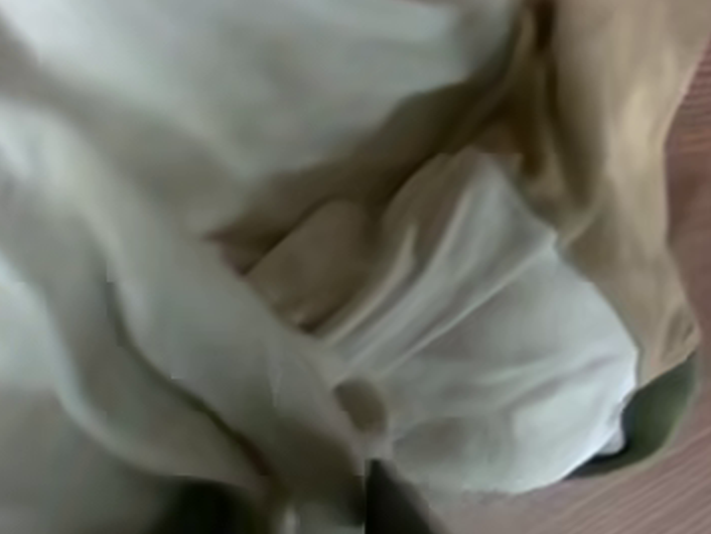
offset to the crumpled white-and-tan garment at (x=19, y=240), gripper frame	left: 4.2 centimeters, then up: 3.2 centimeters, then forward: 1.8 centimeters
